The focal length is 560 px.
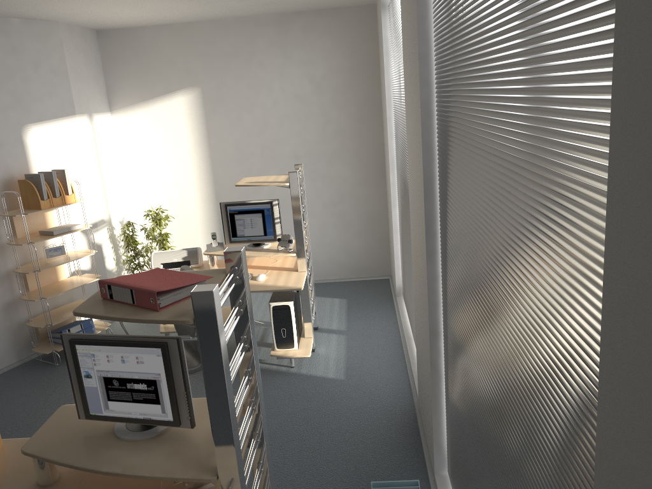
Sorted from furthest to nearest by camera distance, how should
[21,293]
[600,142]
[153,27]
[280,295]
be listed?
[153,27] > [21,293] > [280,295] > [600,142]

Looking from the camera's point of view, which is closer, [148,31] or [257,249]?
[257,249]

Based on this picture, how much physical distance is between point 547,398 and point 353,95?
5253 millimetres

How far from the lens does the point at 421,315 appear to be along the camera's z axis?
3.25 meters

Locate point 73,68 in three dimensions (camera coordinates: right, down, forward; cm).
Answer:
(-246, -172, 550)

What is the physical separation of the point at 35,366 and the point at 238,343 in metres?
3.59

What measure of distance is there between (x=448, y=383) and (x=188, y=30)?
15.8 ft

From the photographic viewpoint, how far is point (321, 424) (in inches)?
149

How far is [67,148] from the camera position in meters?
5.43

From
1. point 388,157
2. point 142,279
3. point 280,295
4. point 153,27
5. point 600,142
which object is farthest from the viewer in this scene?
point 153,27

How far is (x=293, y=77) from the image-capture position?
6.08 meters

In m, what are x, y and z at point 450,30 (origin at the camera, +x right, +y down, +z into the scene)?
(0.46, -0.79, 2.09)

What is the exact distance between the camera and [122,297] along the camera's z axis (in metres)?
1.98

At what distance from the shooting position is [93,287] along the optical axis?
19.0ft

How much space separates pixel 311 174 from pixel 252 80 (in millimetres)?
1200

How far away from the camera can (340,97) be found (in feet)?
20.0

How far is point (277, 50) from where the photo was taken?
6.02m

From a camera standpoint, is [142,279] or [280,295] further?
[280,295]

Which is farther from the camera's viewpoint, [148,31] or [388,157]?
[148,31]

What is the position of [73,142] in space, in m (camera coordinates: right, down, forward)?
(-2.45, -0.99, 5.49)

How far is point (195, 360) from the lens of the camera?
373cm

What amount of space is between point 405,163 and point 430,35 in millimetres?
1857

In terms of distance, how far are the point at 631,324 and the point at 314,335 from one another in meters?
4.62
